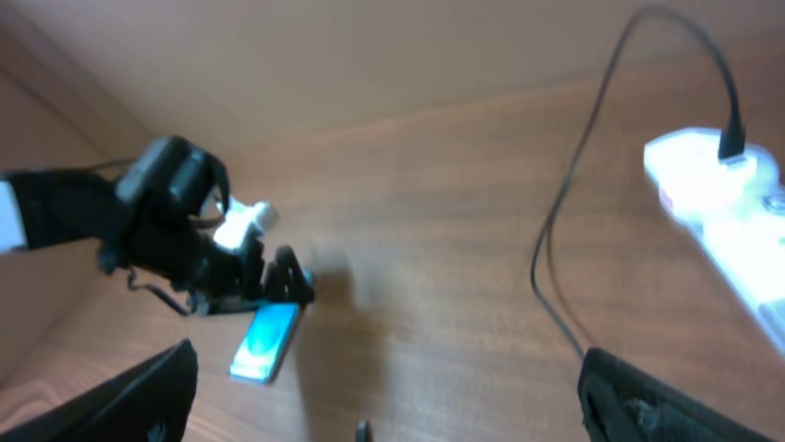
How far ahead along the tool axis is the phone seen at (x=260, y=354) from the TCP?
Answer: About 281 mm.
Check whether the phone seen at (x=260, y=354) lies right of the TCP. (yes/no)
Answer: No
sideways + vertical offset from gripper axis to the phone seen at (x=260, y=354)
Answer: Left: 150 mm / down: 261 mm.
